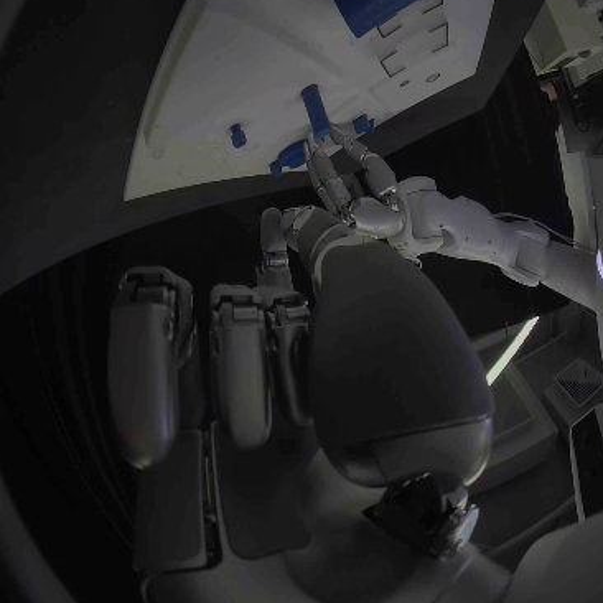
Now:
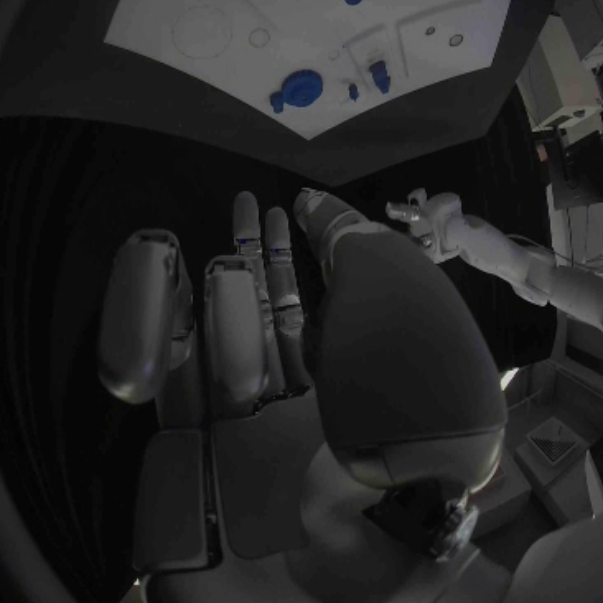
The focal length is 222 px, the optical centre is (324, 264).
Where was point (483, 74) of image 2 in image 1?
[468, 81]
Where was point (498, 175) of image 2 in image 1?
[505, 128]
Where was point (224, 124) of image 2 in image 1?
[235, 190]
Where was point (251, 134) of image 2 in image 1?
[258, 185]
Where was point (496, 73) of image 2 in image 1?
[482, 76]
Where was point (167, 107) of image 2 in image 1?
[185, 202]
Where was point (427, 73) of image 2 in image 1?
[409, 101]
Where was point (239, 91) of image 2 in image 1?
[242, 173]
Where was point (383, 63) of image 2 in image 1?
[363, 116]
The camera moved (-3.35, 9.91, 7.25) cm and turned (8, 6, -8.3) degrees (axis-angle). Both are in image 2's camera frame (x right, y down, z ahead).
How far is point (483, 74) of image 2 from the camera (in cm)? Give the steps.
Match in image 1: (468, 81)
Lens distortion: too large to triangulate
Estimated depth ≈ 29.7 cm
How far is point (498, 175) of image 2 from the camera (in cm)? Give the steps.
Match in image 1: (505, 128)
Lens distortion: too large to triangulate
Estimated depth ≈ 113.3 cm
